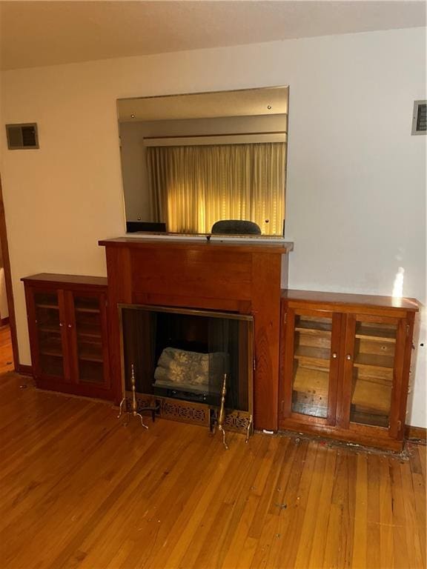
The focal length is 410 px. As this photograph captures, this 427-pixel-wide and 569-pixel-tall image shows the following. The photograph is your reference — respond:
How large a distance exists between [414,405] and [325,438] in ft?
1.94

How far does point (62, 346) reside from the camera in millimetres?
3104

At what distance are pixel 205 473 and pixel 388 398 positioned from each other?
1.14m

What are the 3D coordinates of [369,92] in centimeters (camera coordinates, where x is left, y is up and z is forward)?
(-88, 109, 234)

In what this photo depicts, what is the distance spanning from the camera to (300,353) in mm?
2592

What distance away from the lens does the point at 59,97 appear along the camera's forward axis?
297 cm

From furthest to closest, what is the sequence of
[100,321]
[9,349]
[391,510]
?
[9,349] → [100,321] → [391,510]

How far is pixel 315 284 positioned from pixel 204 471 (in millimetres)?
1302

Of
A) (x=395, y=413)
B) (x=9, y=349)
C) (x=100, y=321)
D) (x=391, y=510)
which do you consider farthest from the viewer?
(x=9, y=349)

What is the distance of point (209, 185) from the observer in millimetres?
2691

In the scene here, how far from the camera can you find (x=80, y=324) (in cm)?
309

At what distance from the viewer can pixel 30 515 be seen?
6.58ft

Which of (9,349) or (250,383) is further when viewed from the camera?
(9,349)

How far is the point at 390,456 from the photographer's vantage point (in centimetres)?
243

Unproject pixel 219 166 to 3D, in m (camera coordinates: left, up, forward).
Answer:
(-0.04, 0.75, 2.65)

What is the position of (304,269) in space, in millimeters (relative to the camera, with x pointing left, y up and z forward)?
(-583, 98, 2664)

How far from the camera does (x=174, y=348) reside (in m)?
2.85

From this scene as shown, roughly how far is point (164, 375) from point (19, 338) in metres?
1.47

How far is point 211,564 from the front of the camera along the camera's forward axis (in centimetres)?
173

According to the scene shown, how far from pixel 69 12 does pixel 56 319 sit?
2.05m

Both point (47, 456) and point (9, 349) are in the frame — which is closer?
point (47, 456)

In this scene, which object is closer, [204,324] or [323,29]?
[323,29]

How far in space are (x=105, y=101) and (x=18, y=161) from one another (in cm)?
88
